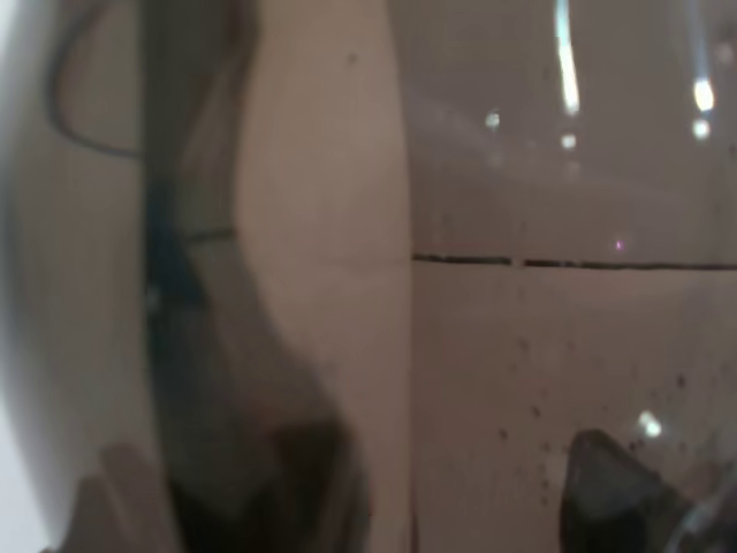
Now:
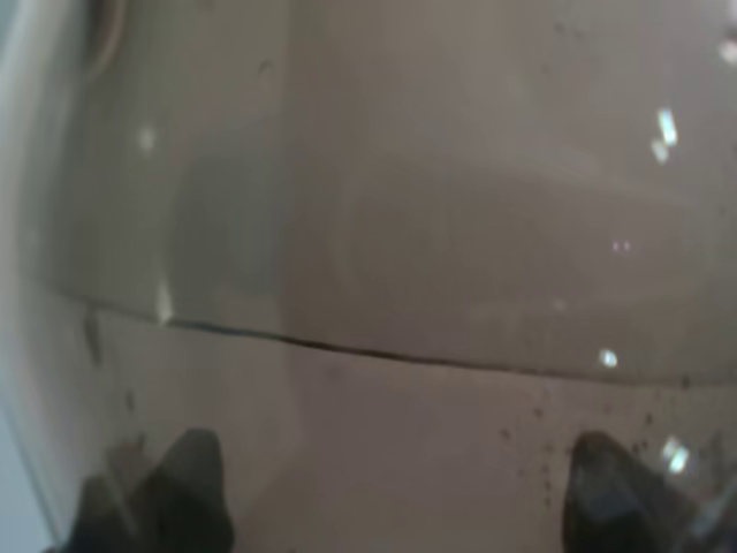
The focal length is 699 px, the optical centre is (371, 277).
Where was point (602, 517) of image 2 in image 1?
on the gripper
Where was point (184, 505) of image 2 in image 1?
on the gripper
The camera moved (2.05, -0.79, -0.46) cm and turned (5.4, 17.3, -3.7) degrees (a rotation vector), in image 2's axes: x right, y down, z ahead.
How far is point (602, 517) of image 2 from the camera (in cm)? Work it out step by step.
In image 1: it moves with the camera, so can't triangulate
Estimated depth ≈ 10.4 cm
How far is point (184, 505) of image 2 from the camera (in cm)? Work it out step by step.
In image 1: it moves with the camera, so can't triangulate
Estimated depth ≈ 9.7 cm
